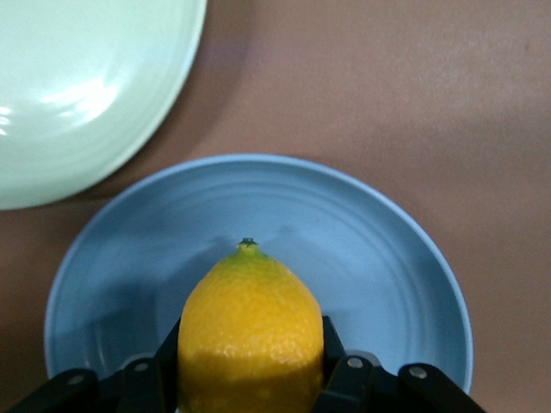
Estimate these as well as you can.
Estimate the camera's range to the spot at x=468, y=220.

15.9 cm

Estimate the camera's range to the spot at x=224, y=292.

11.7 cm

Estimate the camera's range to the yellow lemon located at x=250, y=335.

10.6 cm

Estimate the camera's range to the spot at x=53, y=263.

17.5 cm

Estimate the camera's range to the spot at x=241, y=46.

14.9 cm

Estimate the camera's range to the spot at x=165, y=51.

13.0 cm

